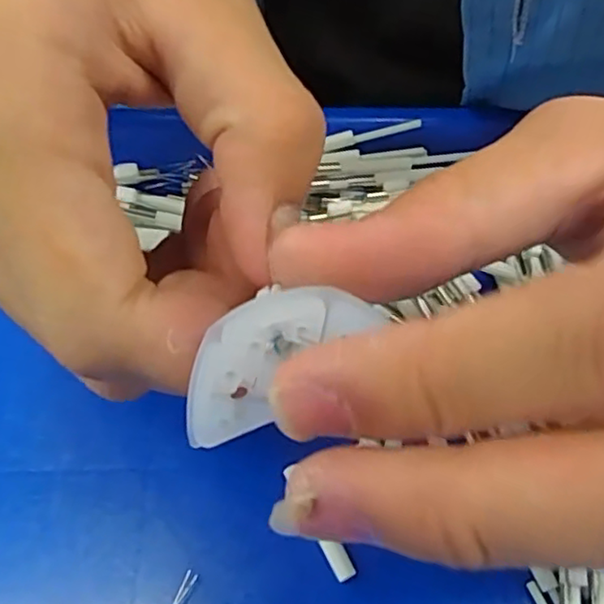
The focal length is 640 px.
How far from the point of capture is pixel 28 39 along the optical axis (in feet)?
0.344

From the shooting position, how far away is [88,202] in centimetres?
10.5

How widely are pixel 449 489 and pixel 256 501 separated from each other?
10.7 centimetres

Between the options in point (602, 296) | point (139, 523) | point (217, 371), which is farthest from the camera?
point (139, 523)

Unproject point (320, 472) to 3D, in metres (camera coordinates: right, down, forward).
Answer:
(0.003, 0.024, 0.088)

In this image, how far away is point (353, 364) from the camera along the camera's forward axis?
85mm

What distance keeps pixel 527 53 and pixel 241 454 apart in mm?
136

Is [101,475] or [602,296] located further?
[101,475]

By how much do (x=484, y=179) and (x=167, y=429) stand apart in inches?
4.69

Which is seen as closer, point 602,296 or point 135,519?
point 602,296

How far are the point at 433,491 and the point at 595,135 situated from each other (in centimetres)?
7.3

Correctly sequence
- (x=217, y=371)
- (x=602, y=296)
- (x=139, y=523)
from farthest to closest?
1. (x=139, y=523)
2. (x=217, y=371)
3. (x=602, y=296)

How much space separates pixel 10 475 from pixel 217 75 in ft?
0.424

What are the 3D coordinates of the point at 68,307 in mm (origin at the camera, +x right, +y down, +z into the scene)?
(-37, 1, 101)

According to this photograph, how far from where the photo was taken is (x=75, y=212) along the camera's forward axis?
10.3 centimetres

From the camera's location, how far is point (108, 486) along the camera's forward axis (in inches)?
7.08

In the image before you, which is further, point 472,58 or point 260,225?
point 472,58

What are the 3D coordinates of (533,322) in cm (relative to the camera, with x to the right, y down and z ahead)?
(2.8, 0.3, 7.6)

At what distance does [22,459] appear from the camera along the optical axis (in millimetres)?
184

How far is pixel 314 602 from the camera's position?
16.1cm

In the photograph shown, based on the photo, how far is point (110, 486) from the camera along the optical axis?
0.589 ft

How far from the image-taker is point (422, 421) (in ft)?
0.268

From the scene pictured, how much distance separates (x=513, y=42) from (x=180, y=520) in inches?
6.19
